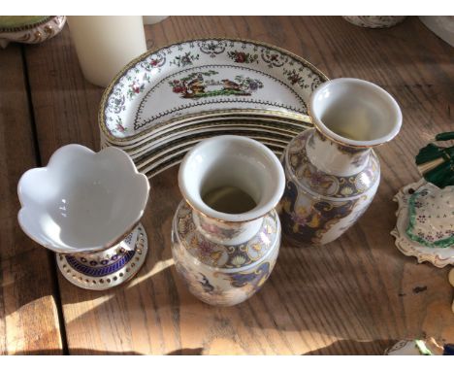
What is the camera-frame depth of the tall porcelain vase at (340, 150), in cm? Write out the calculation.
Edges: (362, 79), (300, 242)
Actual span across the line of sight ≈ 15.7 cm
Apparent span = √((362 - 300)² + (242 - 79)²) = 174 px
Focal length ≈ 460 px
Distance = focal length · actual span / apparent span = 460 · 15.7 / 174 = 41.5 cm
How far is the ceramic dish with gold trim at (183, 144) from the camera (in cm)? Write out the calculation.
Edges: (133, 161), (295, 135)
Actual span across the line of sight ≈ 18.9 cm
Apparent span = √((295 - 133)² + (161 - 135)²) = 164 px
Distance = focal length · actual span / apparent span = 460 · 18.9 / 164 = 53.0 cm
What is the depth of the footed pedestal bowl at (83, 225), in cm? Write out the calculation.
Edges: (83, 145), (84, 289)
Actual span across the line of sight ≈ 14.8 cm
Apparent span = √((84 - 83)² + (289 - 145)²) = 144 px
Distance = focal length · actual span / apparent span = 460 · 14.8 / 144 = 47.3 cm
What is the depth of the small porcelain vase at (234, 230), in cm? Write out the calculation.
Edges: (233, 135), (221, 305)
Actual span across the line of sight ≈ 13.9 cm
Apparent span = √((233 - 221)² + (305 - 135)²) = 170 px
Distance = focal length · actual span / apparent span = 460 · 13.9 / 170 = 37.6 cm
